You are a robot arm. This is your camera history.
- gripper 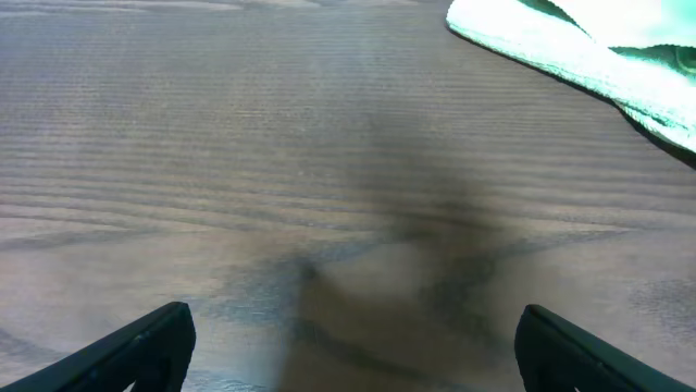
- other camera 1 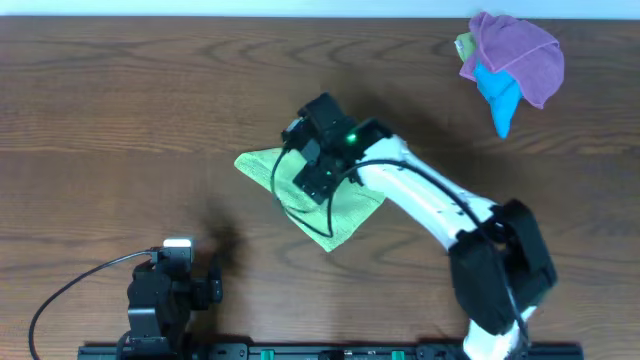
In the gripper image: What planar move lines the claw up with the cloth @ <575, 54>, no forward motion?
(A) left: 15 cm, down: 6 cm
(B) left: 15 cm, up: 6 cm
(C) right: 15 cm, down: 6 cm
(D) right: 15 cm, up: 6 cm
(D) right: 15 cm, up: 6 cm
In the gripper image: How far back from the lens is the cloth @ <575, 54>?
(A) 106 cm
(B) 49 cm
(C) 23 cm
(C) 23 cm
